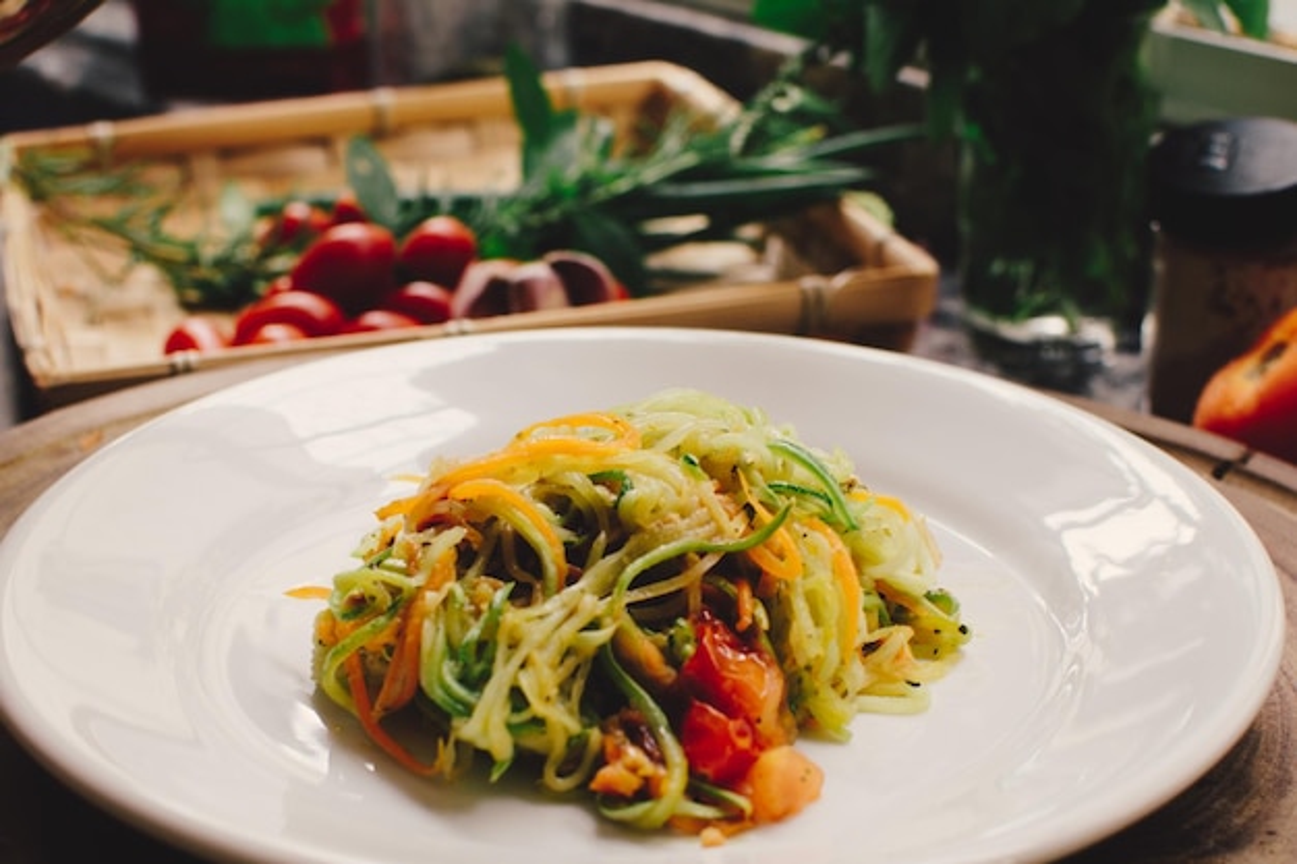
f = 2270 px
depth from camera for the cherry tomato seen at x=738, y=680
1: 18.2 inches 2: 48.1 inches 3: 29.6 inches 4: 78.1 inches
1
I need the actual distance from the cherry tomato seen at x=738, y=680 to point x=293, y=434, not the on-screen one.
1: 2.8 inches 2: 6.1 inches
2
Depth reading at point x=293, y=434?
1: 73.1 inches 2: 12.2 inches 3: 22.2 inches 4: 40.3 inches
3
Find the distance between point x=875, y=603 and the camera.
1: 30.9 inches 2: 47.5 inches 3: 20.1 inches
3
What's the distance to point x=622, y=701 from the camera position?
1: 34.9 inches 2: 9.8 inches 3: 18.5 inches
3
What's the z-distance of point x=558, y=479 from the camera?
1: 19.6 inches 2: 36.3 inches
1
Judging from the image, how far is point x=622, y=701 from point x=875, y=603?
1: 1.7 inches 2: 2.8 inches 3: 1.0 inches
2
